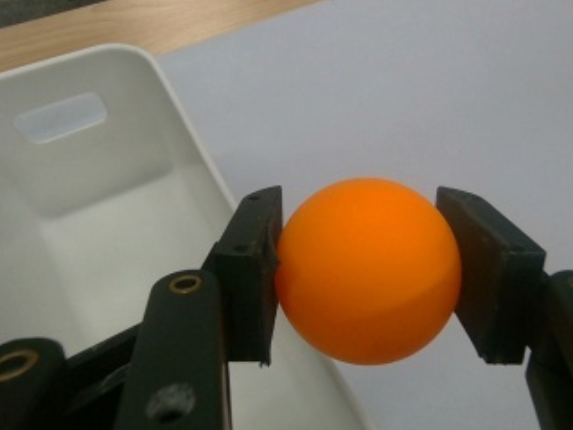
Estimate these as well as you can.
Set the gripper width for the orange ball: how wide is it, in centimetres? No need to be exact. 4
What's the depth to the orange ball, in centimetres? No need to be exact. 8
